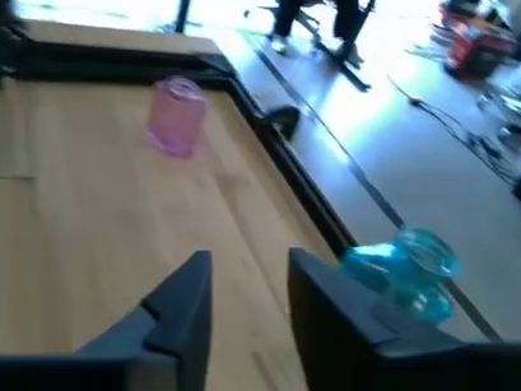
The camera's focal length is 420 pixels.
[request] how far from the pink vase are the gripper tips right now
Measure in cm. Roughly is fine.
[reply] 38 centimeters
